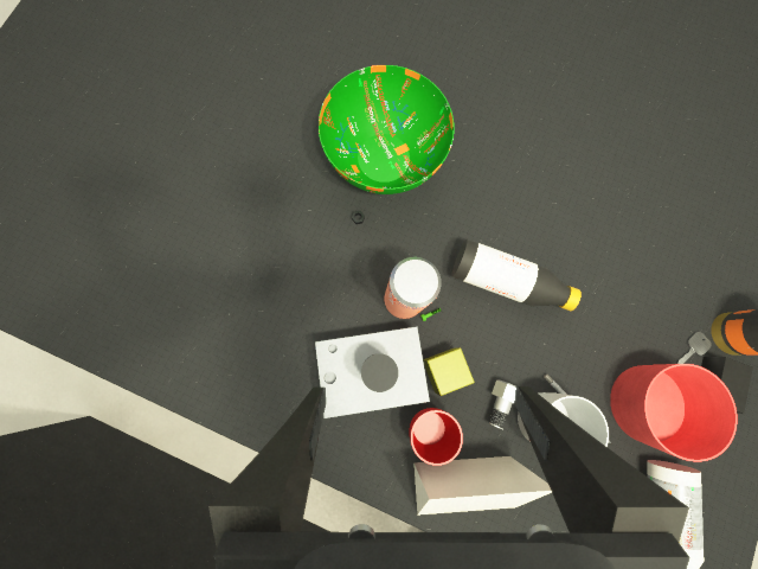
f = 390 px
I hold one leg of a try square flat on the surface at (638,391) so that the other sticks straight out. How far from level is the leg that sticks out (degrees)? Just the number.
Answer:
3
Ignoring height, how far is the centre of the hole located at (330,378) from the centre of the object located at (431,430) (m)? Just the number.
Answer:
0.138
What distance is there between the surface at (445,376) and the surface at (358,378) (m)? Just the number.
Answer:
0.105
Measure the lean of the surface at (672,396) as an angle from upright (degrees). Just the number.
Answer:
90
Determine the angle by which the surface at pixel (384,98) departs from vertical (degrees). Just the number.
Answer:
32
